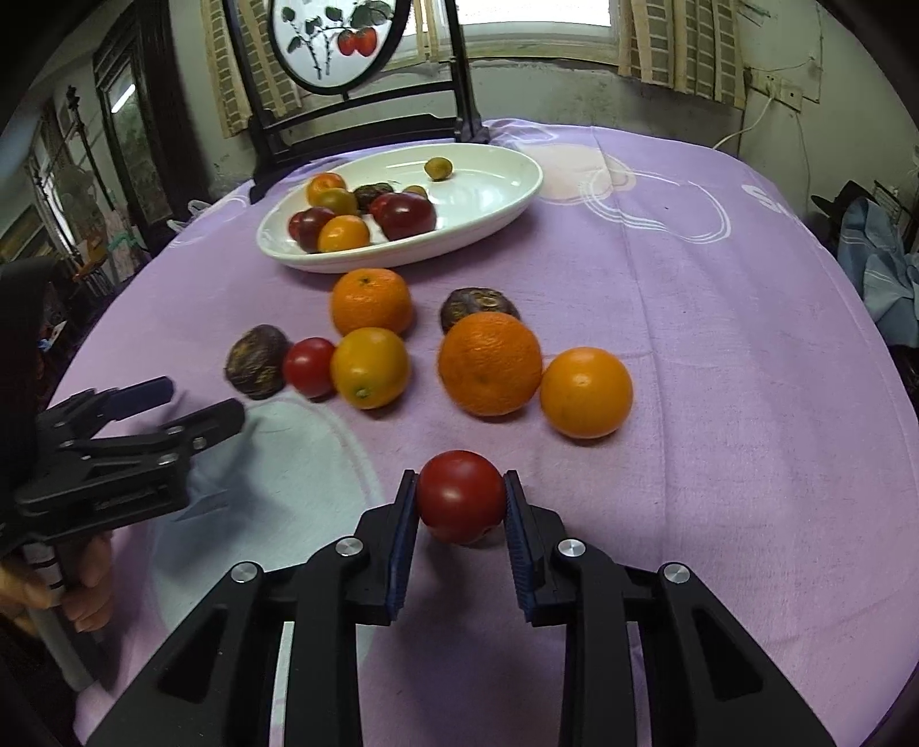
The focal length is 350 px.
From the wrist camera view, can you tell which is longer in reality, the red tomato near <460, 488> or the bigger orange near <489, 361>?
bigger orange
For the dark wrinkled fruit near <253, 369> to end up at the bigger orange near <489, 361>, does it shift right or left?
right
Seen from the wrist camera, is moving the plate near <493, 183> toward the dark wrinkled fruit near <253, 369> a move to the right or to the left?
left
Which way does the plate near <493, 183> have to go in the picture to reach the red tomato near <460, 488>? Up or down?
down
